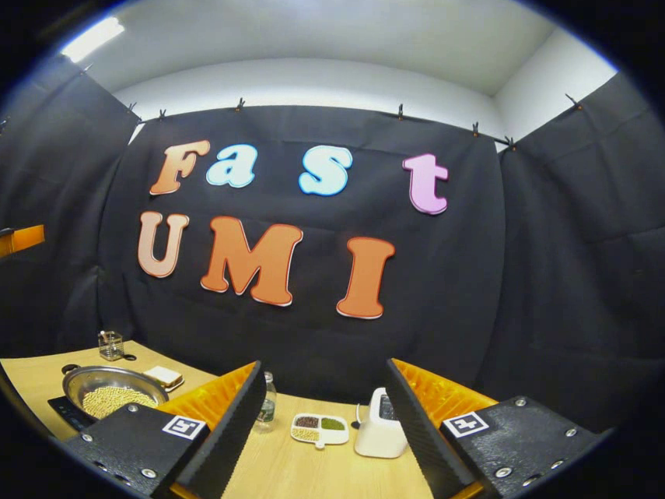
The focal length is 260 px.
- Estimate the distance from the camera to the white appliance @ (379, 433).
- 0.393 meters
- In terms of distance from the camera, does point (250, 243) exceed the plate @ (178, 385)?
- yes
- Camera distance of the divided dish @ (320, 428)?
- 0.512 meters
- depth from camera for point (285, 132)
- 0.952 meters
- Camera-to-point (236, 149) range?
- 0.940 meters
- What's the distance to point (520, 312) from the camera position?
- 0.675 meters
